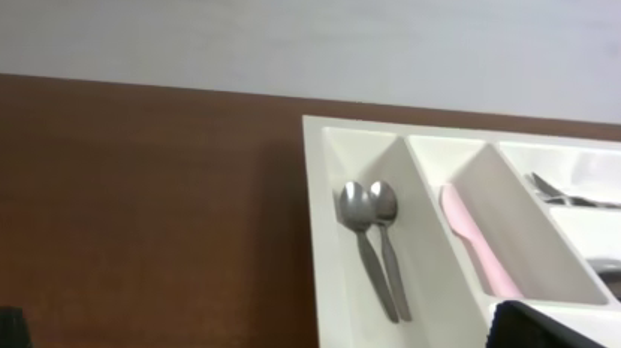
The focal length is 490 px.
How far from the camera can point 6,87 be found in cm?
55.4

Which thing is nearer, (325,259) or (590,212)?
(325,259)

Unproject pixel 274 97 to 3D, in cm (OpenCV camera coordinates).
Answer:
(-4.7, -9.7, 61.5)

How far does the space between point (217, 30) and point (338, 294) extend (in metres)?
0.410

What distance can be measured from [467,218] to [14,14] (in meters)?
0.558

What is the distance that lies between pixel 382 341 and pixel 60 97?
45.5 cm

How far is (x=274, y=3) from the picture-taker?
0.564 m

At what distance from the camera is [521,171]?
1.576ft

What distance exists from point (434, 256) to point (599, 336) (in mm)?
99

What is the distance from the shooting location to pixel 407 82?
62.6cm

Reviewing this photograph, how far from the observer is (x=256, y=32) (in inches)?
22.85

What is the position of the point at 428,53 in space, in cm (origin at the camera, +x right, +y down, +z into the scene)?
(14.4, -14.9, 60.8)

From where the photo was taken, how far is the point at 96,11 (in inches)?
21.82

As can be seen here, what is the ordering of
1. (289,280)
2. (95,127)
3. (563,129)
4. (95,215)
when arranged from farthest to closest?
1. (563,129)
2. (95,127)
3. (95,215)
4. (289,280)

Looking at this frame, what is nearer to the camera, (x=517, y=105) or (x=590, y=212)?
(x=590, y=212)

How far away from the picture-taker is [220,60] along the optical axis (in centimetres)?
59.5

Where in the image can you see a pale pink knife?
(475, 241)

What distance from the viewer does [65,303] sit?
0.298 meters
